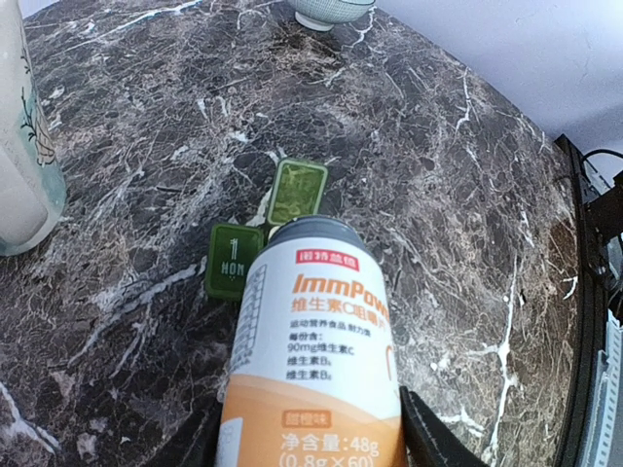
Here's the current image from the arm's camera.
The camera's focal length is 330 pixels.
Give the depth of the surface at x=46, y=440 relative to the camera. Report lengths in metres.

0.116

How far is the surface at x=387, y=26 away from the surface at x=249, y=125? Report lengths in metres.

0.319

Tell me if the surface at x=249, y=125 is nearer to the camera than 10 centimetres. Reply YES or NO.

NO

